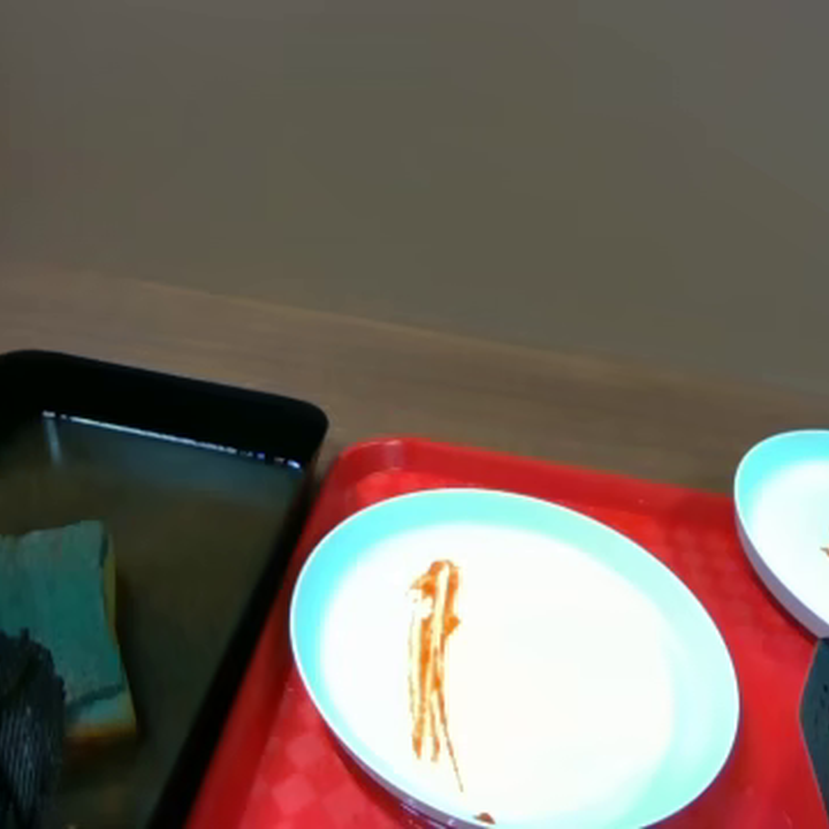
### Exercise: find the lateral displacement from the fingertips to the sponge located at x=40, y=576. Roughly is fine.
left by 0.14 metres

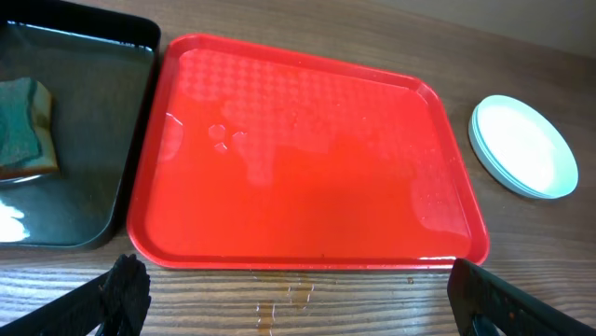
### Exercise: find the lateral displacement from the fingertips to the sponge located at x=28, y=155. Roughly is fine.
left by 0.23 metres

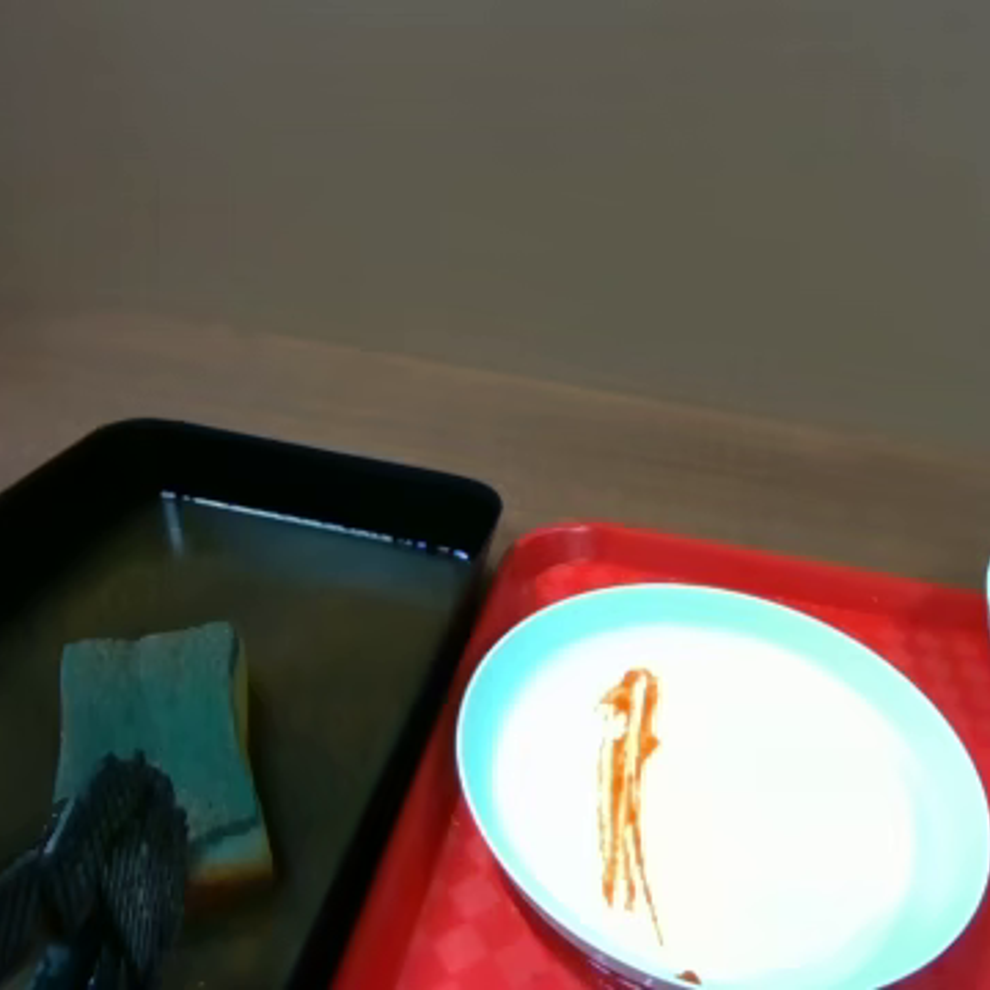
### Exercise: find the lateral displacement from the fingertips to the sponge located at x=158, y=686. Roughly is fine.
left by 0.15 metres

